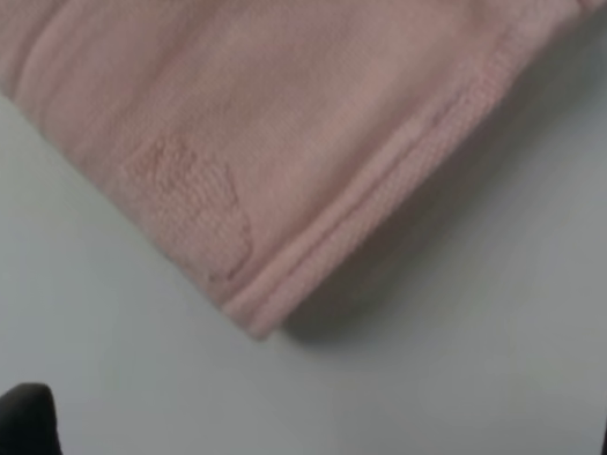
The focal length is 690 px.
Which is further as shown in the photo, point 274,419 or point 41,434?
point 274,419

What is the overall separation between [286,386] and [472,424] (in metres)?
0.048

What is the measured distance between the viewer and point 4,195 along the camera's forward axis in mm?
192

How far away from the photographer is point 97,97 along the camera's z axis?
161 millimetres

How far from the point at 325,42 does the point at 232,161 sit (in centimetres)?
3.3

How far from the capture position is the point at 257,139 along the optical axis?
0.154 meters

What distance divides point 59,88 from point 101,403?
87mm

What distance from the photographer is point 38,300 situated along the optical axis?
0.195 meters

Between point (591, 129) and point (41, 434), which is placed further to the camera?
point (591, 129)

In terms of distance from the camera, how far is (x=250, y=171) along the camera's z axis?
0.155m

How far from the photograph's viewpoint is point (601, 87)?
152mm

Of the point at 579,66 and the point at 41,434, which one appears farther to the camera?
the point at 579,66

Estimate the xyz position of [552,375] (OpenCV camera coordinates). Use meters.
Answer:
(0.059, 0.035, 0.168)

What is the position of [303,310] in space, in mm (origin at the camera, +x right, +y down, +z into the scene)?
(0, 21, 179)

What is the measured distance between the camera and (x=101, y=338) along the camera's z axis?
0.628 feet

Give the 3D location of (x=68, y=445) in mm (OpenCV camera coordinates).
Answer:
(-67, 62, 200)

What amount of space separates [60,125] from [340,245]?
0.236 ft

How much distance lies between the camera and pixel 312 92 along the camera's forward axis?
5.94 inches

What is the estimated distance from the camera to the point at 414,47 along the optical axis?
144mm

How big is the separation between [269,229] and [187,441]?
75mm
